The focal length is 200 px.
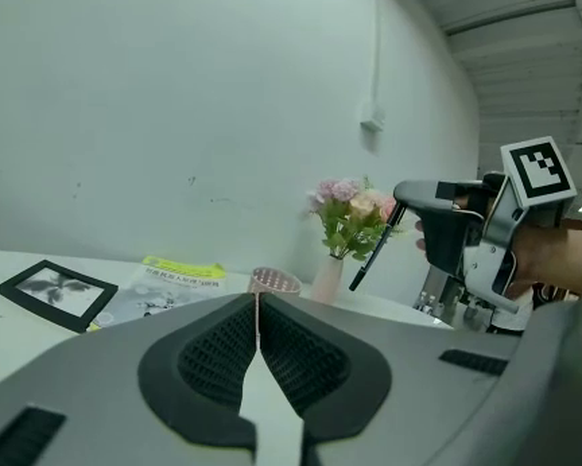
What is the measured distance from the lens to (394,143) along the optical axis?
78.4cm

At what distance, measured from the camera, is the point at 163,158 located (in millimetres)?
372

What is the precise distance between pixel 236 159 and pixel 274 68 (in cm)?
28.3

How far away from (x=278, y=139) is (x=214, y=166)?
0.188 m

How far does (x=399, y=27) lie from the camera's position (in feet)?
2.218

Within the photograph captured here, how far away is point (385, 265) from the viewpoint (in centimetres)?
96.0

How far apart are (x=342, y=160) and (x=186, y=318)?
667 mm

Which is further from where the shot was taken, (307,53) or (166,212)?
(307,53)

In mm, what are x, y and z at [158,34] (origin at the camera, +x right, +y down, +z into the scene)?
(-292, -448, 265)

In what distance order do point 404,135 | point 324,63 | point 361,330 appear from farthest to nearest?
point 404,135 → point 324,63 → point 361,330

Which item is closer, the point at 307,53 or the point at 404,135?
the point at 307,53

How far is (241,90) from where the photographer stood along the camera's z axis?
1.364 ft

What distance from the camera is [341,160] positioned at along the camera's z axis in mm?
643

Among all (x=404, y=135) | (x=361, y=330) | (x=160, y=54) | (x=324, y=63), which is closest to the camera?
(x=361, y=330)

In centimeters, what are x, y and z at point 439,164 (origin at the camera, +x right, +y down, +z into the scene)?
(93.6, -38.1, 110.0)

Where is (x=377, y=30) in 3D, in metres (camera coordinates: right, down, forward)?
(0.421, -0.847, 0.601)

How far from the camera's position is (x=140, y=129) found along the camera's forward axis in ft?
1.071

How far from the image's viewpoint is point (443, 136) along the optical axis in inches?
42.70

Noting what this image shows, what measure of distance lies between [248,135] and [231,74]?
0.163m

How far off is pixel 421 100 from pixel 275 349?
1270 mm

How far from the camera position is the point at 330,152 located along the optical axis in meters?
0.610

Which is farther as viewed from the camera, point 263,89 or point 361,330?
point 263,89

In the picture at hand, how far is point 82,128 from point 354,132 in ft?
2.569
